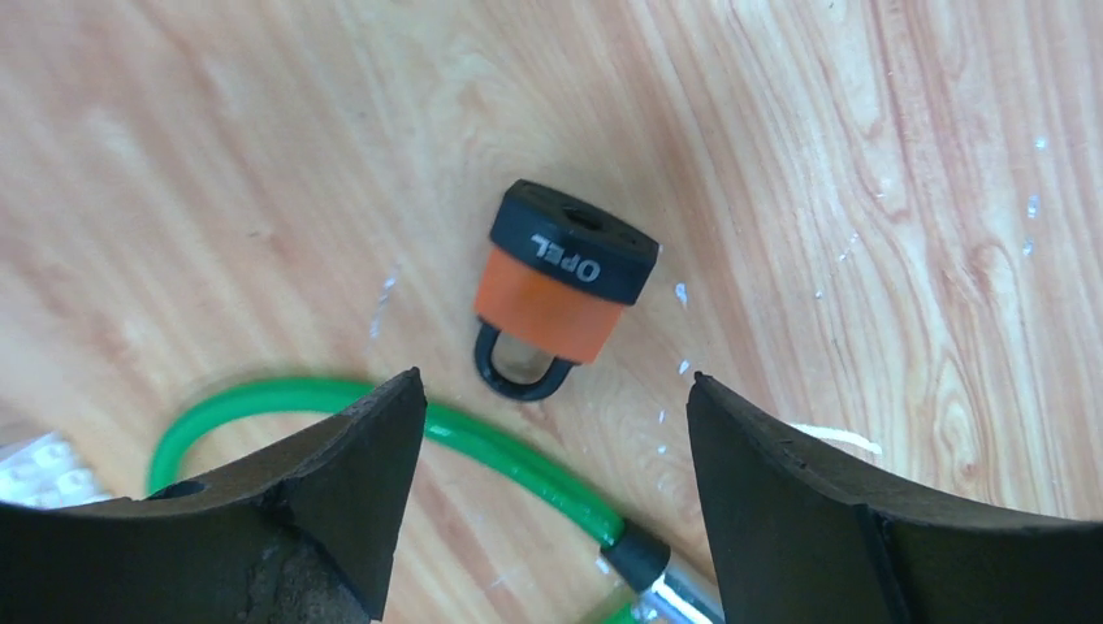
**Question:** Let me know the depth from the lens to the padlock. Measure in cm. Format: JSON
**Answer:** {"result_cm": 15.8}

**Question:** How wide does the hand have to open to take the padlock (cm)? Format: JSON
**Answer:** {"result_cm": 4.1}

